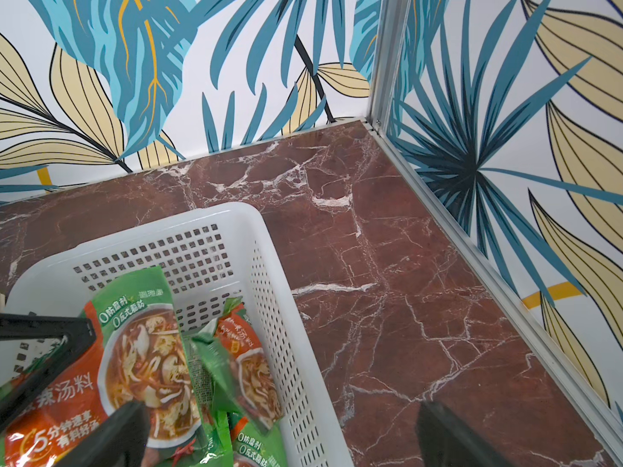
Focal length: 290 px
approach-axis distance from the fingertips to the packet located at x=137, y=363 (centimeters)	7.6
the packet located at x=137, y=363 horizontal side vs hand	left
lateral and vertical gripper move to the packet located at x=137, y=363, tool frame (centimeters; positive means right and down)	-9.5, 5.8
